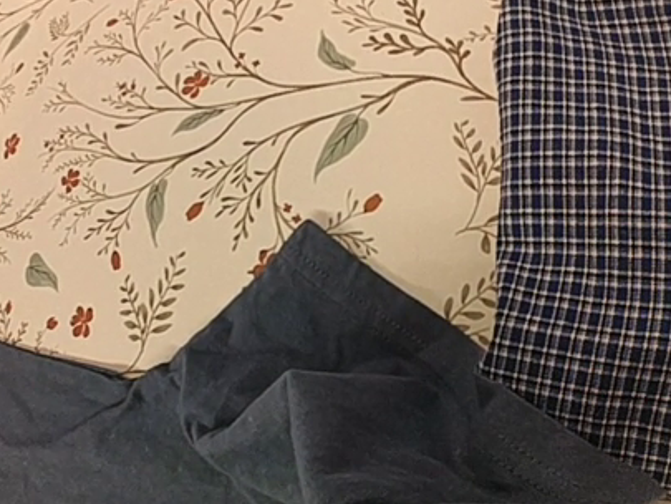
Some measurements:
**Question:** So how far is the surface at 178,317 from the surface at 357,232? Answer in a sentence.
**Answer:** The estimated distance from the surface at 357,232 to the surface at 178,317 is 0.089 m.

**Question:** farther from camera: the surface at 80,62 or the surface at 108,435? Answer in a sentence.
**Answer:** Of the pair the surface at 80,62 and the surface at 108,435, the one farther out is the surface at 80,62.

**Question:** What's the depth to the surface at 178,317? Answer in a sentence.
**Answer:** The surface at 178,317 sits 0.244 m from the camera.

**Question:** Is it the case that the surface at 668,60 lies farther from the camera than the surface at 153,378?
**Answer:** No

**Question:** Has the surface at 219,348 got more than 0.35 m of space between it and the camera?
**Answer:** No

